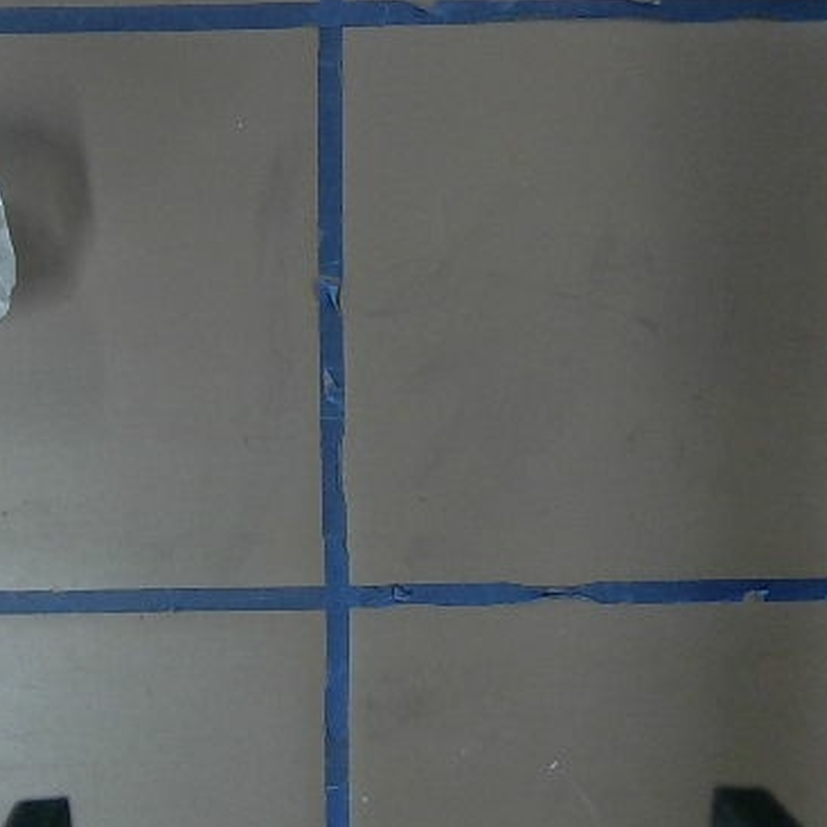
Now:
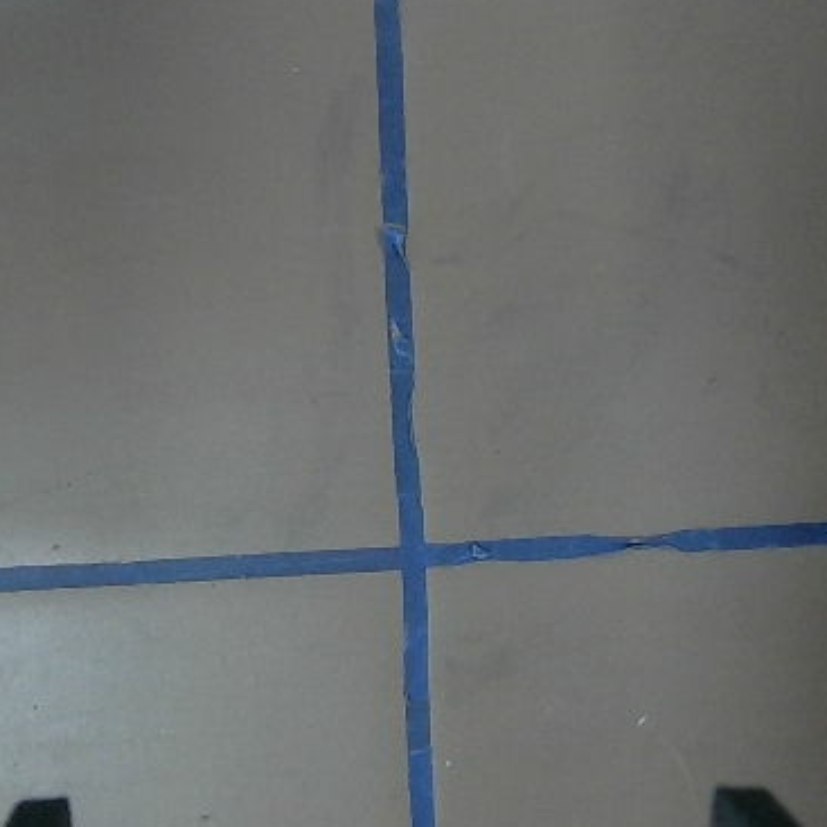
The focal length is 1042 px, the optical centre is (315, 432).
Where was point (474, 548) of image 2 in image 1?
[396, 591]
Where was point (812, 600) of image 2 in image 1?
[721, 655]
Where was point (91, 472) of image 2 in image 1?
[27, 502]
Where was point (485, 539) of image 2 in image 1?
[407, 583]
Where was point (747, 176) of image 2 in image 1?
[669, 245]
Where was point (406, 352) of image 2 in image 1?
[337, 400]
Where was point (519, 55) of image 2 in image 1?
[455, 120]
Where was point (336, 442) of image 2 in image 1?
[267, 483]
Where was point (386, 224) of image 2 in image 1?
[322, 276]
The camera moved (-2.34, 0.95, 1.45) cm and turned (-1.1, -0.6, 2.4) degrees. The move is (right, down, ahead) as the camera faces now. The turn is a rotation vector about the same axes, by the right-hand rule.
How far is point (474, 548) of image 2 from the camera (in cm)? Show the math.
Same point in image 1: (396, 591)
Lens distortion: small
Corrected for the turn = (396, 591) rotated by (1.1, 0.6, -2.4) degrees = (413, 567)
Disparity in x = 413 - 474 = -61 px
Pixels from centre = 413 - 315 = 98 px
Depth = (focal length * move right - pixels from centre * move ahead) / disparity = (1042 * (-2.34) - 98 * 1.45) / (-61) = (-2438.28 - 142.1) / (-61) = -2580.38 / (-61) = 42.3 cm
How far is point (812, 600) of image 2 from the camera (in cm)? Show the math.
Same point in image 1: (721, 655)
Lens distortion: small
Corrected for the turn = (721, 655) rotated by (1.1, 0.6, -2.4) degrees = (741, 618)
Disparity in x = 741 - 812 = -71 px
Pixels from centre = 741 - 315 = 426 px
Depth = (focal length * move right - pixels from centre * move ahead) / disparity = (1042 * (-2.34) - 426 * 1.45) / (-71) = (-2438.28 - 617.7) / (-71) = -3055.98 / (-71) = 43.0 cm
